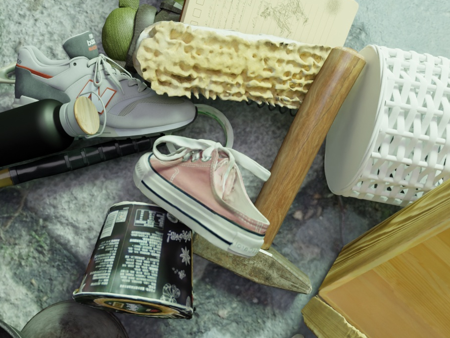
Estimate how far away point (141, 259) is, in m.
0.47
